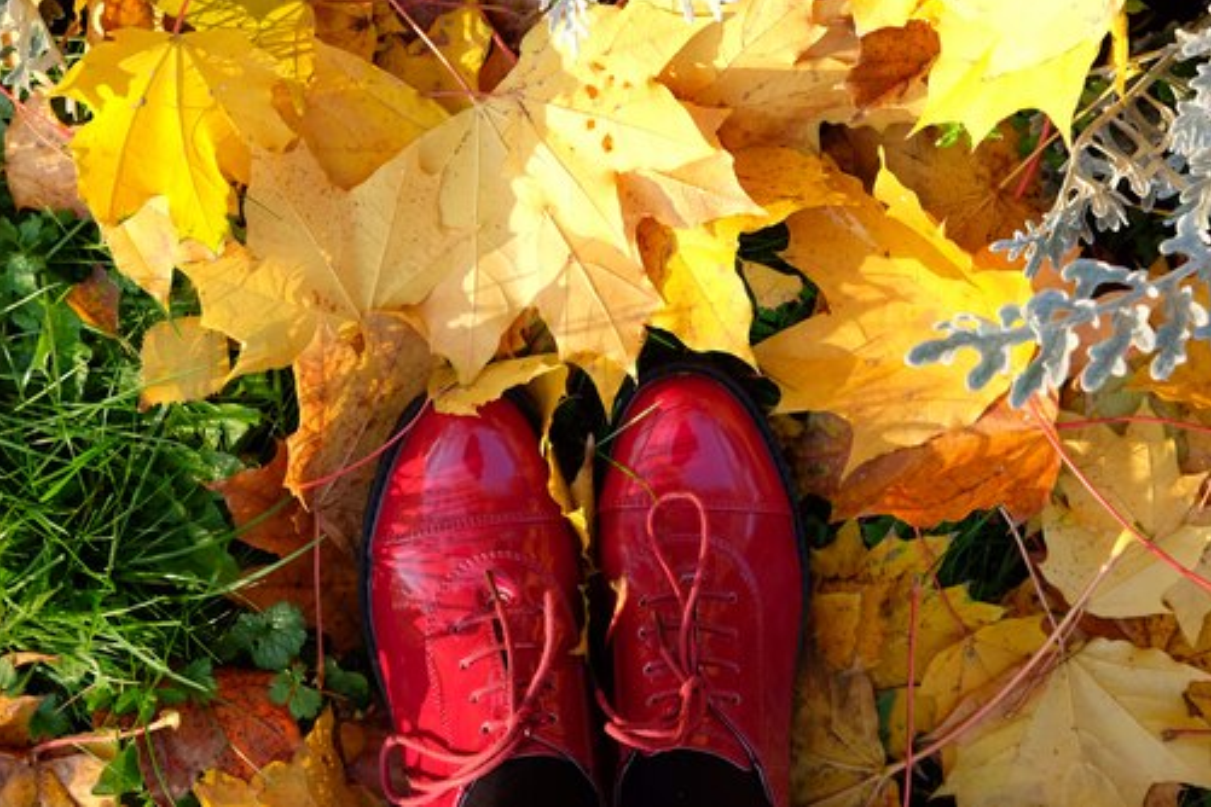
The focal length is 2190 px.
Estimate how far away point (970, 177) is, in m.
1.098
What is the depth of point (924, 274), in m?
1.042
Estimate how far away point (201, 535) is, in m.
1.130
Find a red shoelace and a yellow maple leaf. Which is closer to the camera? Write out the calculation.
Red shoelace: pixel (680, 648), depth ~ 111.6 cm
Yellow maple leaf: pixel (571, 192), depth ~ 101.4 cm
Comparison: 101.4 < 111.6
Closer: yellow maple leaf
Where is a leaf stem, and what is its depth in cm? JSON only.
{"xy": [1142, 535], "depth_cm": 108.9}
